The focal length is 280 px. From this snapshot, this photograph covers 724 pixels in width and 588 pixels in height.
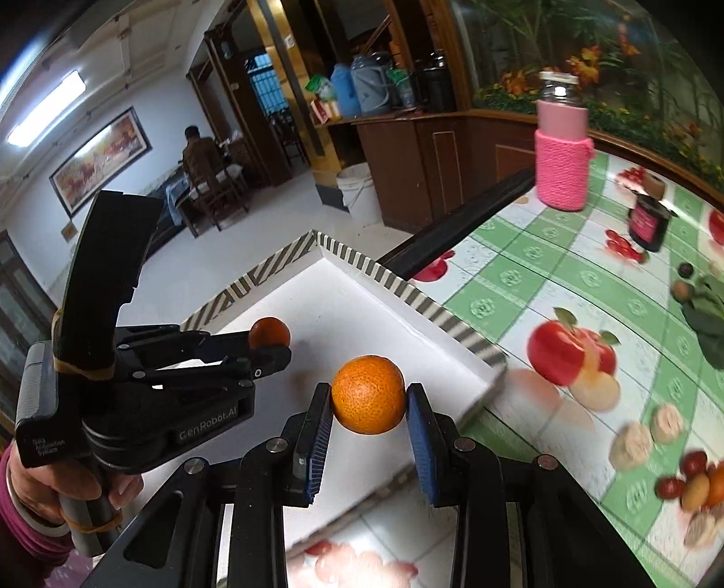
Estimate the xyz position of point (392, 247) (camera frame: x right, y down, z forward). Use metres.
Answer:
(0.162, -0.435, 1.575)

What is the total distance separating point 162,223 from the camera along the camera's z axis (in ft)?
10.050

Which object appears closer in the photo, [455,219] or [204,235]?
[455,219]

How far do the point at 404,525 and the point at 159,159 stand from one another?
5.107m

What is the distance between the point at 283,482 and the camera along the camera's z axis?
6.7 centimetres

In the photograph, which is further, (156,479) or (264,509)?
(156,479)

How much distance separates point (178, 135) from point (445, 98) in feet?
14.294

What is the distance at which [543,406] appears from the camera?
15.2cm

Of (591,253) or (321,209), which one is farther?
(321,209)

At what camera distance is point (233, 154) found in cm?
290.6

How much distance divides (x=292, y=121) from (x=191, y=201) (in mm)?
1931

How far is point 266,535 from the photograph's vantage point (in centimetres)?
4.5

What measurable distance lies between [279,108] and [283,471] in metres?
4.722

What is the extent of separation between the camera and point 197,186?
230.1 centimetres

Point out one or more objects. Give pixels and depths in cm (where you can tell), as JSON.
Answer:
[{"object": "pink knitted sleeve", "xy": [562, 177], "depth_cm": 24.4}, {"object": "small dark jar", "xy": [648, 224]}, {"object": "box", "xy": [435, 312], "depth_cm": 17.9}]

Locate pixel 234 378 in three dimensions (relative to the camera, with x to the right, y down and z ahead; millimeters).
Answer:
(-63, 28, 125)

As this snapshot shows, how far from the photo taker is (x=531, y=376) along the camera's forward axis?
6.64 inches

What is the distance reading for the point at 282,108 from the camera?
10.466 ft
